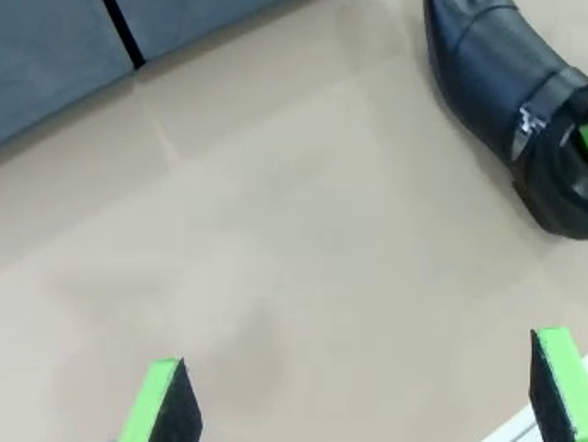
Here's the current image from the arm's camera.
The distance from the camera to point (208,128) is forty-seven centimetres.
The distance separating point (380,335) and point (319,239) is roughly nine centimetres.
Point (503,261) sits fifty-one centimetres from the camera.
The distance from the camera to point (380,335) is forty-eight centimetres.
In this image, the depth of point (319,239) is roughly forty-eight centimetres.
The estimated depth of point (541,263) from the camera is fifty-two centimetres.
